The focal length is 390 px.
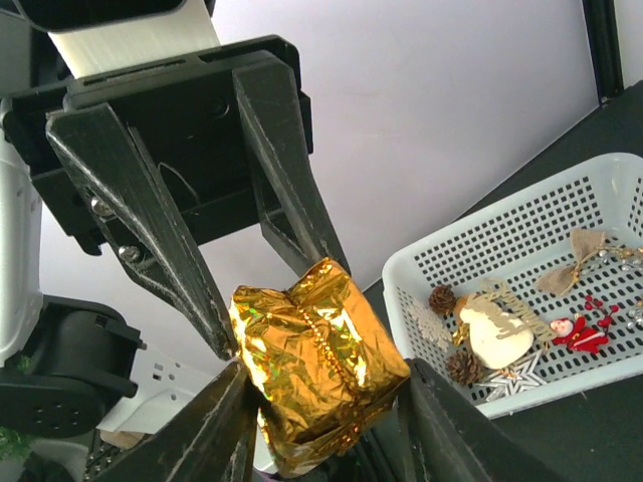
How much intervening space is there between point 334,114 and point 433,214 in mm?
285

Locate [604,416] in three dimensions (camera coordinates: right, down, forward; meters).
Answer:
(0.302, 0.183, 0.409)

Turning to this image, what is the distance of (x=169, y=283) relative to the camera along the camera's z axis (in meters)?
0.124

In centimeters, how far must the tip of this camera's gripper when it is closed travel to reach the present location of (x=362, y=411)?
1.4

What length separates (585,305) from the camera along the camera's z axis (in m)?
0.482

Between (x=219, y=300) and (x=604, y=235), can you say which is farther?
(x=604, y=235)

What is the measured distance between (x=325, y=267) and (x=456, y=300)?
0.530m

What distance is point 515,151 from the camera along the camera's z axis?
746 mm

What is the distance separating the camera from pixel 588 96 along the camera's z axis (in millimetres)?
744

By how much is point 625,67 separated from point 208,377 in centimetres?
86.5

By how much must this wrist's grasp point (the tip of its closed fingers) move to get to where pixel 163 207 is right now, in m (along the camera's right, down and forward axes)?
(-0.042, -0.042, 0.004)

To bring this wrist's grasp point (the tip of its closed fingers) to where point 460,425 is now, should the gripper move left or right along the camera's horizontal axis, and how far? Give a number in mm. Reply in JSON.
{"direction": "right", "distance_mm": 19}

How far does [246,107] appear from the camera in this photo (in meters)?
0.121

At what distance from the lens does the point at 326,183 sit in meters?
0.656

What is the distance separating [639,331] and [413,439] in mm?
492

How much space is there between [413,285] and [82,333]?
42.7 centimetres

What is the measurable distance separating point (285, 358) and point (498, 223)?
21.02 inches

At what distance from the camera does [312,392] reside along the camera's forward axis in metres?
0.079

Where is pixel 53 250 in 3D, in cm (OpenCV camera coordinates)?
(-39.2, 1.2, 57.9)

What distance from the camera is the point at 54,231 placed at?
1.855ft

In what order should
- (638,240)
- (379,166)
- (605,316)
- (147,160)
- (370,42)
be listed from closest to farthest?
(147,160), (605,316), (638,240), (370,42), (379,166)

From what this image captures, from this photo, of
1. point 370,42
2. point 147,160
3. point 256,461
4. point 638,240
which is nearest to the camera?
point 147,160

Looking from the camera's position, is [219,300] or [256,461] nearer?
[219,300]

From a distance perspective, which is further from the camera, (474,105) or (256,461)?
(474,105)

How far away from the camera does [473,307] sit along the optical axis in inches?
21.36

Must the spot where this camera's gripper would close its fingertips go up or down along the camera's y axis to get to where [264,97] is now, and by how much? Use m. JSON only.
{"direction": "up", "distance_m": 0.078}

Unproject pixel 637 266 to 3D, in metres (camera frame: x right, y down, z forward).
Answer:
(0.392, 0.030, 0.476)
